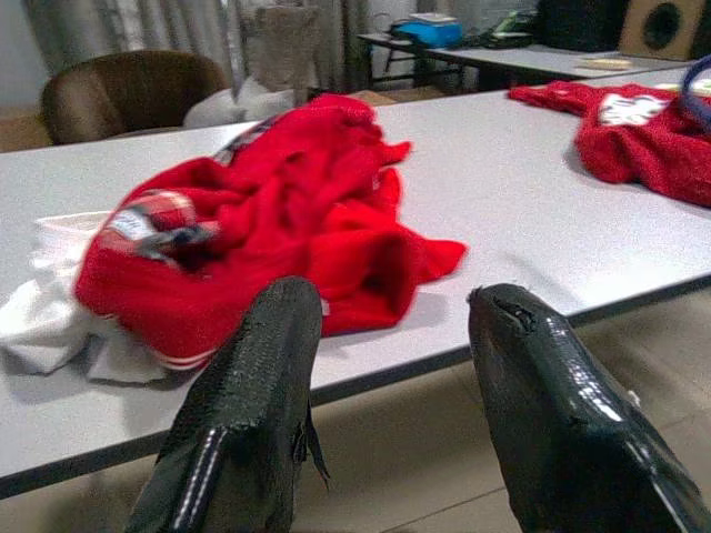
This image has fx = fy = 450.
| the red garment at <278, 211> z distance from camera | 0.342 m. |
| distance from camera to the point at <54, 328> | 0.275 m. |
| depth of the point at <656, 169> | 0.498 m. |
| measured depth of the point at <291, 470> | 0.075 m. |
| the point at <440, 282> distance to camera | 0.354 m. |
